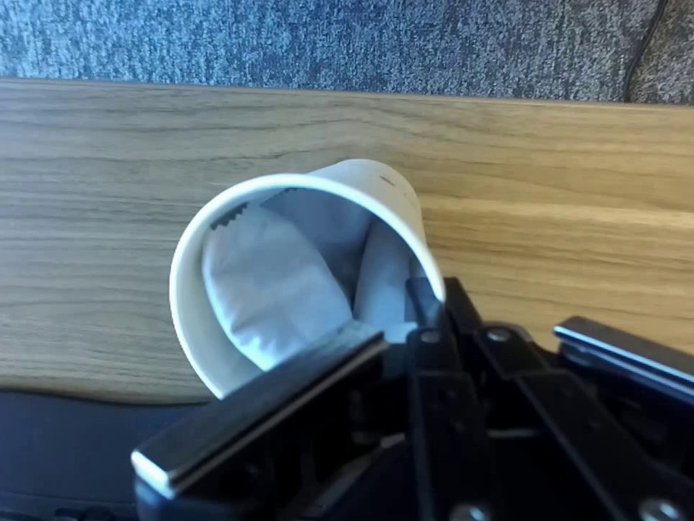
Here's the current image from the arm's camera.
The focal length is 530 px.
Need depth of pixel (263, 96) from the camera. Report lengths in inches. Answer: about 10.8 inches
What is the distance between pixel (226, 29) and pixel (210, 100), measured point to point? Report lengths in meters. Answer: about 0.788 meters
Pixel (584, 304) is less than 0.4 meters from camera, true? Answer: yes
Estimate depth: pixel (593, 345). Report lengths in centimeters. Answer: about 12.0 centimeters
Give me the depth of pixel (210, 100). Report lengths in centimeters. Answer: about 27.7 centimeters
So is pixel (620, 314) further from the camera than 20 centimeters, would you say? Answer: yes
